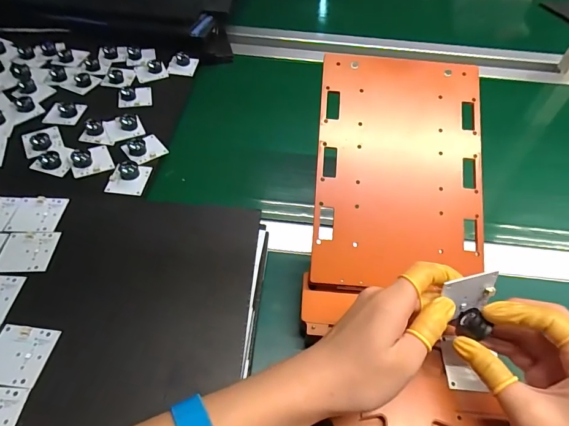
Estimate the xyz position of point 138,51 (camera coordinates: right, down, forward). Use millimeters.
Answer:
(-241, -267, 584)

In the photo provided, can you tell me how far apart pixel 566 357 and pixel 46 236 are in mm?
432

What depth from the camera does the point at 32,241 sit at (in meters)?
0.337

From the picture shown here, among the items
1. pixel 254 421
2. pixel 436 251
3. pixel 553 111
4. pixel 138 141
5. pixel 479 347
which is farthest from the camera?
pixel 553 111

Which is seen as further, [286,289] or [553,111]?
[553,111]

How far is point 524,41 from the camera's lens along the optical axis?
42.44 inches

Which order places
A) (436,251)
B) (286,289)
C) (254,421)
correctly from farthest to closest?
(286,289) → (436,251) → (254,421)

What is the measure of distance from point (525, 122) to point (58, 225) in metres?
0.897

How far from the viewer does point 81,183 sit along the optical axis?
1.391 feet

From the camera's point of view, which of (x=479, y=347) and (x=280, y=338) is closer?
(x=479, y=347)

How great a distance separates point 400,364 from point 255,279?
0.505ft

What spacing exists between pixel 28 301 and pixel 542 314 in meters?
0.396

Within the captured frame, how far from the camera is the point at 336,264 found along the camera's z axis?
0.325m

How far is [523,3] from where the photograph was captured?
1020mm

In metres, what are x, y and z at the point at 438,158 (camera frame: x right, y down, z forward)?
(0.150, -0.053, 0.345)

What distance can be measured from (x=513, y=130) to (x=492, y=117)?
0.056 metres

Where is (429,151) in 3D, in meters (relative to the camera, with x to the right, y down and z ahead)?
(0.142, -0.060, 0.347)

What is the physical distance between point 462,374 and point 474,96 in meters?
0.262

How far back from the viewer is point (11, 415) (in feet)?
0.822

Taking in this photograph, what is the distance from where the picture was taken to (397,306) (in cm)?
23.7

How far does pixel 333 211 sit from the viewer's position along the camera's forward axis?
1.099 ft

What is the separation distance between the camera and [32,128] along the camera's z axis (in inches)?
18.86

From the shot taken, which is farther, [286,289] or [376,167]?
[286,289]
